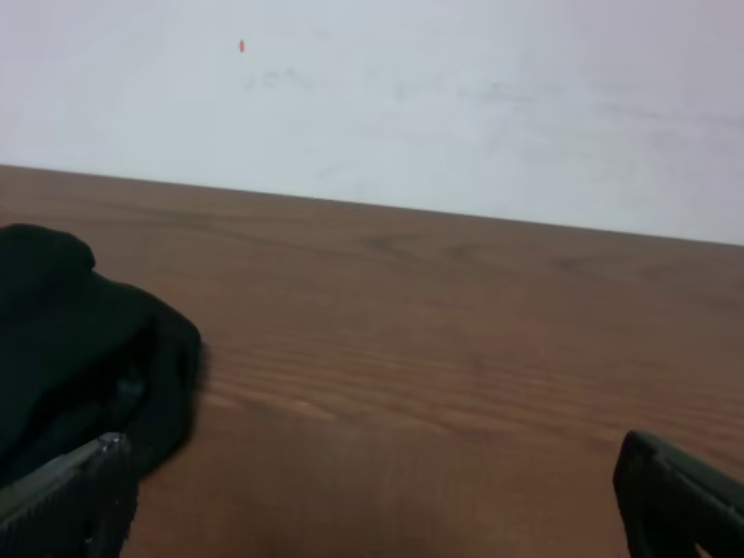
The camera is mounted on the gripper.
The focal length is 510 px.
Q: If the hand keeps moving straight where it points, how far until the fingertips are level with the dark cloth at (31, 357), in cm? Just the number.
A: 10.7
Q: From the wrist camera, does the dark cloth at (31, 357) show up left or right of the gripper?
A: left
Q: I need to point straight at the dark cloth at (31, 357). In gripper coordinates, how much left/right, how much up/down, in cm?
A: left: 14.4 / down: 5.2
